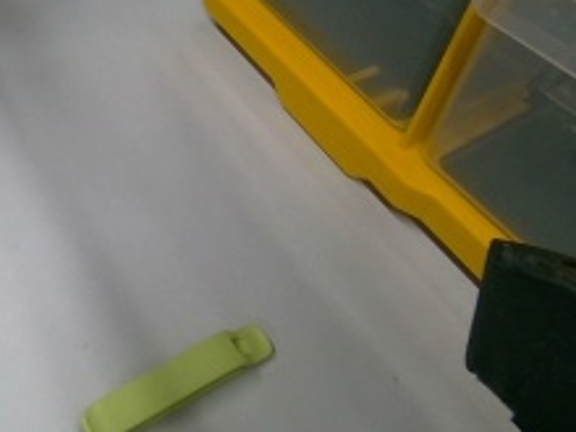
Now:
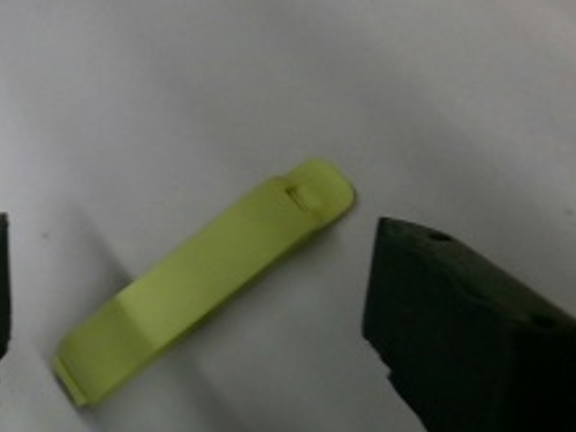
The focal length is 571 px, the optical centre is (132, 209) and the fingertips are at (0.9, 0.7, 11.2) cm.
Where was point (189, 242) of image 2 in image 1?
[172, 359]
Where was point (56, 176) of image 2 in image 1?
[99, 311]
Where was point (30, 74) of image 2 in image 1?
[92, 248]
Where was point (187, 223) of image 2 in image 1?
[172, 351]
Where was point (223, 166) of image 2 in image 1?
[198, 321]
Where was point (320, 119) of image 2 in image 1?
[259, 302]
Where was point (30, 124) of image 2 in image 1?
[88, 278]
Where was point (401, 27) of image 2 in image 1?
[314, 257]
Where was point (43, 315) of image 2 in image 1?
[76, 393]
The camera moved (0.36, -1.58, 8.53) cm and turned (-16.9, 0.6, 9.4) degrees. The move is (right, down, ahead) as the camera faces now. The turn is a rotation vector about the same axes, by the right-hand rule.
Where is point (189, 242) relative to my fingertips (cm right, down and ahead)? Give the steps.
In image 1: (172, 359)
Lens distortion: small
Without the rotation = (172, 359) rotated by (16.9, -0.6, -9.4) degrees = (174, 180)
Disparity in y = 180 - 242 = -62 px
Pixels from centre = 180 - 209 = -29 px
Depth = (focal length * move down - pixels from centre * move ahead) / disparity = (571 * (-1.58) - (-29) * 8.53) / (-62) = (-902.18 - (-247.37)) / (-62) = -654.81 / (-62) = 10.6 cm
Right of the camera = (x - centre x) * depth / focal length = (189 - 132) * 10.6 / 571 = 1.1 cm
Down from the camera = (y - centre y) * depth / focal length = (242 - 209) * 10.6 / 571 = 0.6 cm
Offset = (right, down, depth) - fingertips = (1.1, 0.6, 10.6) - (0.9, 0.7, 11.2) = (0.2, -0.1, -0.6) cm
Between the fingers? yes
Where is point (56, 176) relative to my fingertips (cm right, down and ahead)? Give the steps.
In image 1: (99, 311)
Lens distortion: small
Without the rotation = (99, 311) rotated by (16.9, -0.6, -9.4) degrees = (96, 146)
Disparity in x = 96 - 56 = 40 px
Pixels from centre = 96 - 132 = -36 px
Depth = (focal length * move right - pixels from centre * move ahead) / disparity = (571 * 0.36 - (-36) * 8.53) / 40 = (205.56 - (-307.08)) / 40 = 512.64 / 40 = 12.8 cm
Right of the camera = (x - centre x) * depth / focal length = (56 - 132) * 12.8 / 571 = -1.7 cm
Down from the camera = (y - centre y) * depth / focal length = (176 - 209) * 12.8 / 571 = -0.7 cm
Offset = (right, down, depth) - fingertips = (-1.7, -0.7, 12.8) - (0.9, 0.7, 11.2) = (-2.6, -1.4, 1.6) cm
Between the fingers? no
